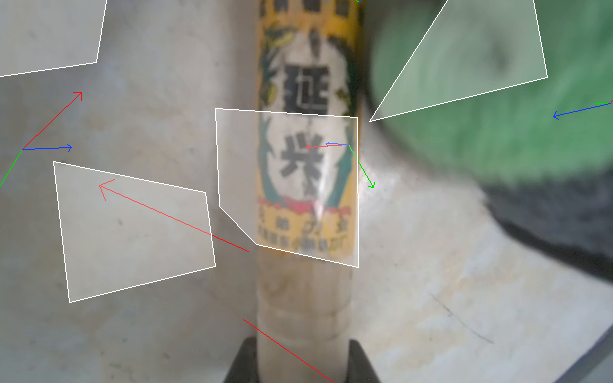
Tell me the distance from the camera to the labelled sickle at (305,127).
approximately 58 millimetres
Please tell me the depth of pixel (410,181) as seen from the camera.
approximately 90 millimetres
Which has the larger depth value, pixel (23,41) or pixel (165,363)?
pixel (165,363)
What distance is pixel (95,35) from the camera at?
approximately 61 millimetres
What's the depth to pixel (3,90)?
approximately 60 millimetres
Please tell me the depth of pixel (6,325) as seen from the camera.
approximately 73 millimetres
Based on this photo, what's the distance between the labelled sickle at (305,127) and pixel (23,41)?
approximately 61 millimetres
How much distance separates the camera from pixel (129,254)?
approximately 77 millimetres
